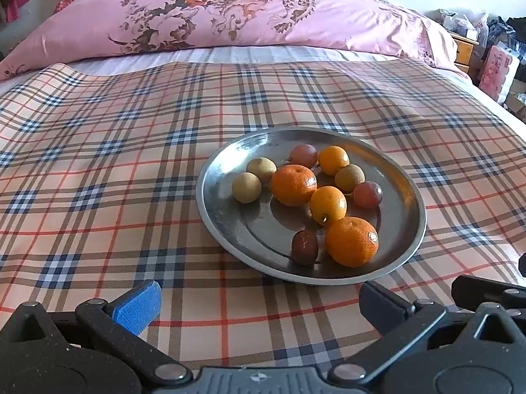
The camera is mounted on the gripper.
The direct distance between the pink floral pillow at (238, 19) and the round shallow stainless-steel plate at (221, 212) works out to 69.0 cm.
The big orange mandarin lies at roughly 22.5 cm from the camera.
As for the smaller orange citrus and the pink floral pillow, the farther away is the pink floral pillow.
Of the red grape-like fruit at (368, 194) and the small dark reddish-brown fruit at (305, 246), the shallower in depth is the small dark reddish-brown fruit.
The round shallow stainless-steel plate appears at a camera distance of 27.0 cm.
